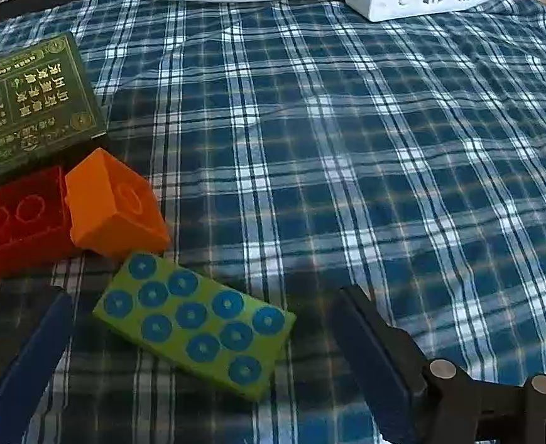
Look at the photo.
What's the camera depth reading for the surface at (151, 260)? 12.6 centimetres
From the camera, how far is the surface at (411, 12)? 24.9 centimetres
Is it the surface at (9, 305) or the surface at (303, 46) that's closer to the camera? The surface at (9, 305)
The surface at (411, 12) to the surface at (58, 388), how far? 31.2 centimetres
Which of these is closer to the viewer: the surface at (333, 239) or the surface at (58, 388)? The surface at (58, 388)
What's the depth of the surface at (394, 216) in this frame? 15.7 centimetres
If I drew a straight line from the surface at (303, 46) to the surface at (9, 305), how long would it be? 21.2 centimetres
